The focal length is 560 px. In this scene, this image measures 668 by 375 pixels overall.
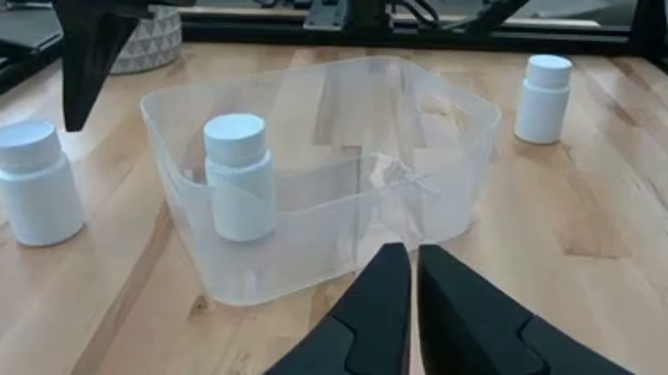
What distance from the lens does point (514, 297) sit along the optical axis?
1.010 ft

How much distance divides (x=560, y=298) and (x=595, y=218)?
9.2 centimetres

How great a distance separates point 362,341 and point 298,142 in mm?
376

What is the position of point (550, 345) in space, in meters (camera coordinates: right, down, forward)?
(0.026, 0.019, 0.066)

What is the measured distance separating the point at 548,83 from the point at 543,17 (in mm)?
375

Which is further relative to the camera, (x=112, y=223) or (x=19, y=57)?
(x=19, y=57)

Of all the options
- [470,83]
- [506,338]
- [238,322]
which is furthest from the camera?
[470,83]

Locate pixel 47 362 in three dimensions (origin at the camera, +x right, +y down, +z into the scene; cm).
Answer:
(-13.9, 8.5, 27.8)

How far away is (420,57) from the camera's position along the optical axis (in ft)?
2.287

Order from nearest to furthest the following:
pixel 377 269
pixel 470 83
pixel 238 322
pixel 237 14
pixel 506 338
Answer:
pixel 506 338
pixel 377 269
pixel 238 322
pixel 470 83
pixel 237 14

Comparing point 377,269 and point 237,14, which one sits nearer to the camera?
point 377,269

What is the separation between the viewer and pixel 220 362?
0.913 feet

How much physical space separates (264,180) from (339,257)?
0.063 m

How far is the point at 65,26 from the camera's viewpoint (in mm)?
291

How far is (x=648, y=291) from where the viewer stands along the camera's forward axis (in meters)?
0.310

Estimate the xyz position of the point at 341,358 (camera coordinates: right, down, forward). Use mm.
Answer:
(1, 19, 63)

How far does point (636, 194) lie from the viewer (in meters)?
0.401

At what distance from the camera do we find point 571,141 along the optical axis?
0.485 metres

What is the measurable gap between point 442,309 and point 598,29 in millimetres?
775

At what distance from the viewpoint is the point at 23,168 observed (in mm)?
335

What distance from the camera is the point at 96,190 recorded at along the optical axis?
0.416 meters

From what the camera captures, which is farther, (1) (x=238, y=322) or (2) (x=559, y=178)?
(2) (x=559, y=178)

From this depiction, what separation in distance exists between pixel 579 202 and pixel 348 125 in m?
0.188
